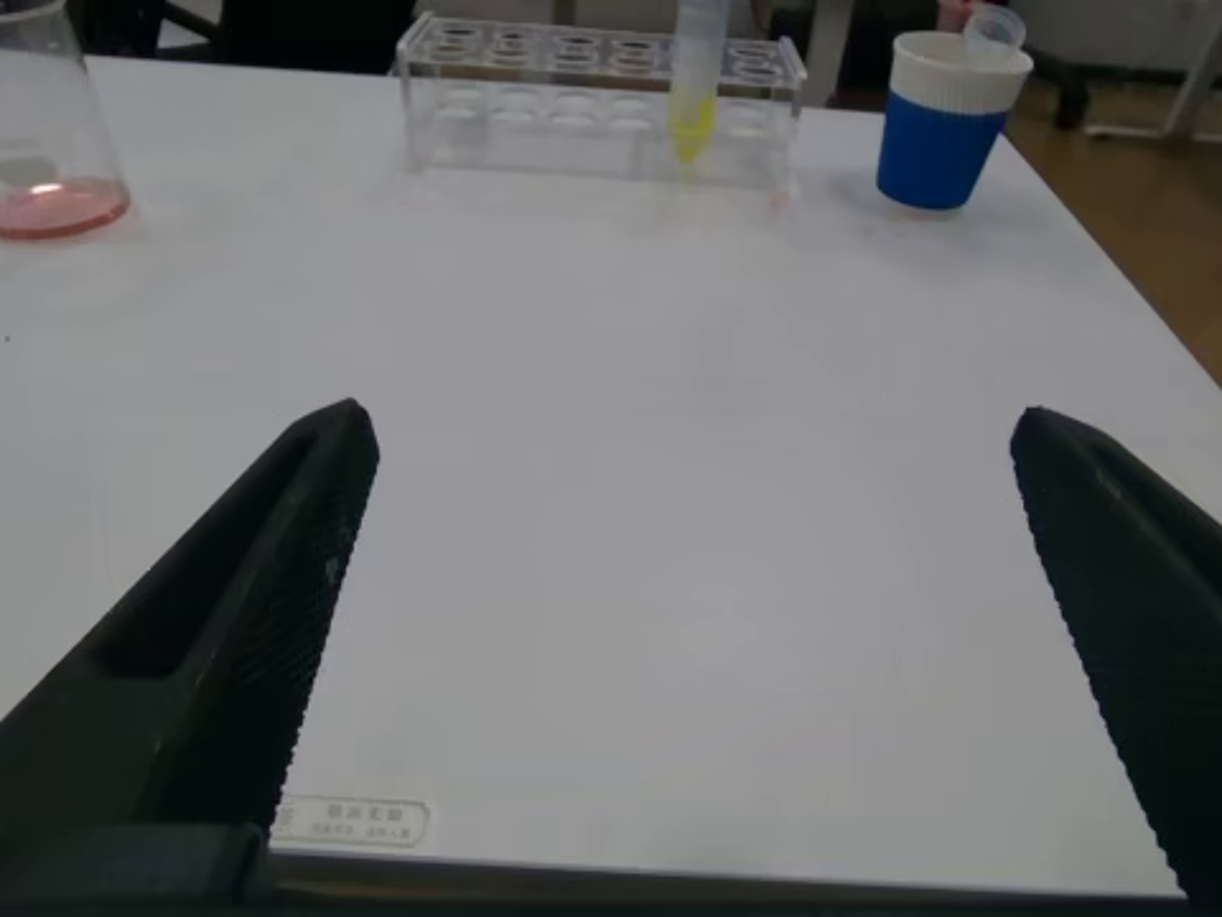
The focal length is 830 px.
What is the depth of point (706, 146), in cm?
51.9
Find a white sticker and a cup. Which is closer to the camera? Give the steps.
White sticker: at (375, 824), depth ≈ 22.1 cm
Cup: at (958, 87), depth ≈ 46.1 cm
Depths: 22.1 < 46.1
Closer: white sticker
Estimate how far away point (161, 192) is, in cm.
47.5
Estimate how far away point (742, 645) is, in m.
0.273
